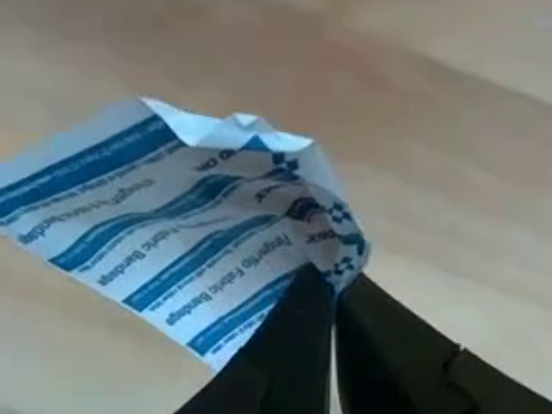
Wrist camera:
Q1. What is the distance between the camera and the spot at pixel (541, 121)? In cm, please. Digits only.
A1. 12.0

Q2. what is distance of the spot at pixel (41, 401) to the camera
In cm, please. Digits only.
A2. 17.7

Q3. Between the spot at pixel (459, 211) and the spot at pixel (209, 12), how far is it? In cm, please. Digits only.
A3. 6.5

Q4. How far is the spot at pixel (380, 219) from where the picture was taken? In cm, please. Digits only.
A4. 13.5

